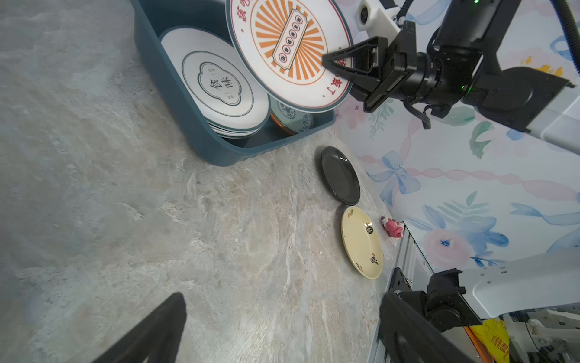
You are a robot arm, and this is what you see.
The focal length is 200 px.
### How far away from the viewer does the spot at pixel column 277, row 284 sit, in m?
Around 0.292 metres.

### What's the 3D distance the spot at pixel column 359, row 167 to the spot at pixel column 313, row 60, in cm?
About 42.4 centimetres.

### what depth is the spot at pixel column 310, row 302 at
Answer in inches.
12.5 inches or so.

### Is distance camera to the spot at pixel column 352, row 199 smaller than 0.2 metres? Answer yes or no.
no

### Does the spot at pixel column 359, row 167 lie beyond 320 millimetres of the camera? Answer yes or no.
yes

